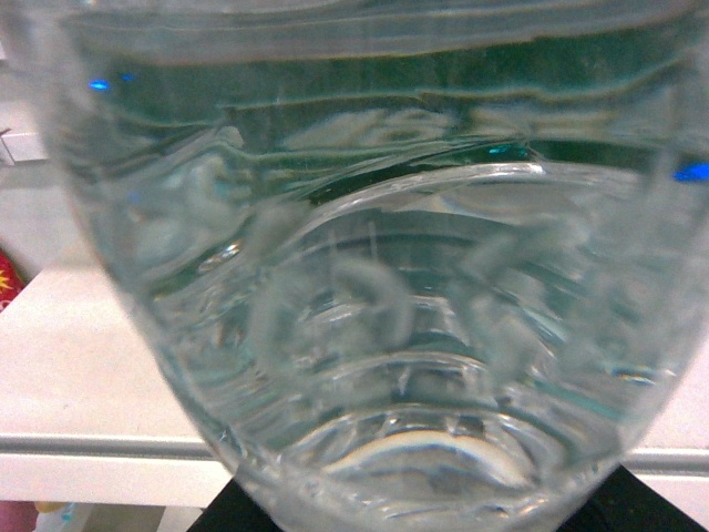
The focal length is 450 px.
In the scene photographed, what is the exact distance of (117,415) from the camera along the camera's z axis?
23.3 centimetres

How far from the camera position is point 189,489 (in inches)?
8.63

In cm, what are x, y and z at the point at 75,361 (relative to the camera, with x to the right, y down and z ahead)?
(-17.7, 5.1, 26.6)

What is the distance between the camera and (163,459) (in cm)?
21.6

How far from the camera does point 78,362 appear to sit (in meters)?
0.265

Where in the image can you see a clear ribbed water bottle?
(367, 278)

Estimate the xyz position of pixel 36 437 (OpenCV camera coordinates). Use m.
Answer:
(-0.172, 0.083, 0.227)

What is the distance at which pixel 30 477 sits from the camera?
227 mm

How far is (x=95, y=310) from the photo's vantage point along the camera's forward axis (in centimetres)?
29.9

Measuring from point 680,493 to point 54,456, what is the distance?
0.963ft

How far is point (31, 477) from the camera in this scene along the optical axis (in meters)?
0.227

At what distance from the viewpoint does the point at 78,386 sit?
0.251 meters

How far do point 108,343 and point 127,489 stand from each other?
0.307ft
